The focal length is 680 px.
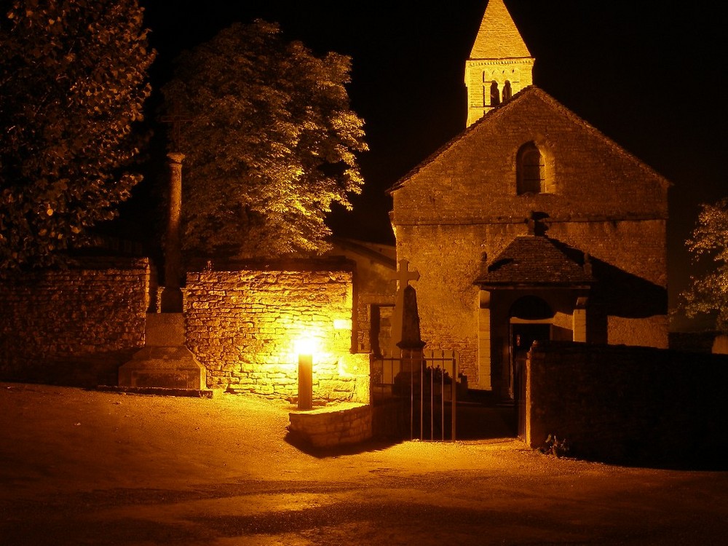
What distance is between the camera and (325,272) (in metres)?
13.4

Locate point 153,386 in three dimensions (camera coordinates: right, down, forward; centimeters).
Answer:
(-412, 224, 1328)

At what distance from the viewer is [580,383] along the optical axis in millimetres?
12227

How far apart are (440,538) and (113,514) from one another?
10.5 ft

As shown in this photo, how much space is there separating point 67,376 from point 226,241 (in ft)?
32.5

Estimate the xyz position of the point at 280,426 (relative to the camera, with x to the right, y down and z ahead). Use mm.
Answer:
(-1403, 2592, 11391)

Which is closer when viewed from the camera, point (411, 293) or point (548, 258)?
point (411, 293)

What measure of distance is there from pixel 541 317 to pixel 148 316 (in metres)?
13.1

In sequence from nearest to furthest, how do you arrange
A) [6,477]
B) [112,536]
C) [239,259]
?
[112,536] < [6,477] < [239,259]

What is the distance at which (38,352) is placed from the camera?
13695mm

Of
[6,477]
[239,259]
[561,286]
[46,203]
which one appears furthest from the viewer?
[561,286]

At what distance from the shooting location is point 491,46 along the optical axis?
40.5 m

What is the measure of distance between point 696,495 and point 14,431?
364 inches

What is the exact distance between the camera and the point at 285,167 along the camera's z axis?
73.9ft

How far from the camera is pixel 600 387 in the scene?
1231cm

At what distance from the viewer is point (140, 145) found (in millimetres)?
13930

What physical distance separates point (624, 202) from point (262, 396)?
1458 cm

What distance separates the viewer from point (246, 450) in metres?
10.0

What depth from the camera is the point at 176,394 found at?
1308cm

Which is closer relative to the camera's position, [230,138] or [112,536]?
[112,536]

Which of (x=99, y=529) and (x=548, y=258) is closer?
(x=99, y=529)

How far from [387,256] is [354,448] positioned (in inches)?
1136

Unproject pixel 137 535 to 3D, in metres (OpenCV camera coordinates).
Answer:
(-2.02, 2.34, 6.04)
